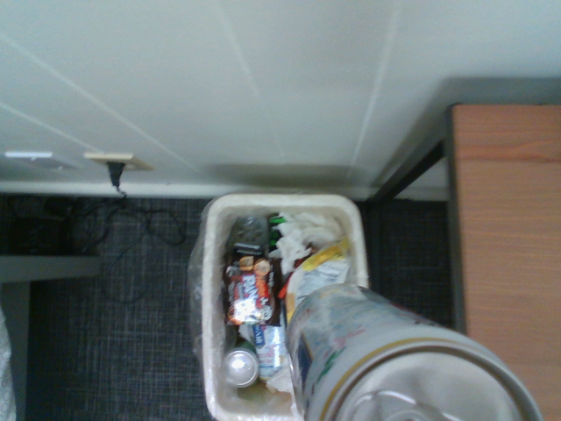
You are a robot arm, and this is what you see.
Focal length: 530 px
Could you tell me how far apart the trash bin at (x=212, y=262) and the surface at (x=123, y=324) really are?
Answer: Best guess: 0.257 m.
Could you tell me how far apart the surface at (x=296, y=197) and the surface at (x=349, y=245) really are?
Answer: Best guess: 0.090 m.
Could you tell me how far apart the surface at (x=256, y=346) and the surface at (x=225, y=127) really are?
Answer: Best guess: 0.337 m.
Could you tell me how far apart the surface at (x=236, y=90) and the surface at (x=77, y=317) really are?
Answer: Best guess: 0.568 m.
